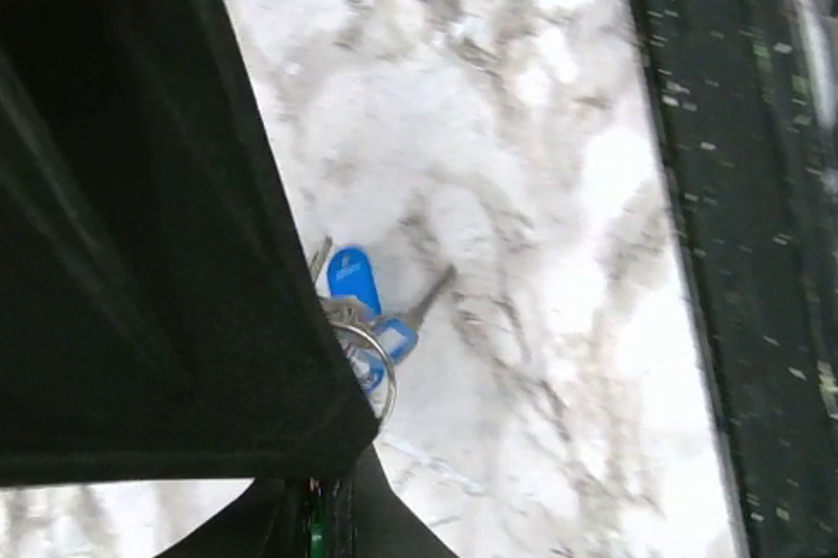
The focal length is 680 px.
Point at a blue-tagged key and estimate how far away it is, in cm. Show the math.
Position in the image: (350, 278)
Endpoints: (330, 288), (374, 277)
Span in pixels = √((374 - 330)² + (288 - 277)²) = 45 px
Real span ≈ 2.0 cm
Depth = focal length × real span / span in pixels = 680 × 2.0 / 45 = 30.2 cm
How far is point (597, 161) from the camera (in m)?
0.302
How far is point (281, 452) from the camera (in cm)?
9.6
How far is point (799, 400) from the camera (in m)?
0.302
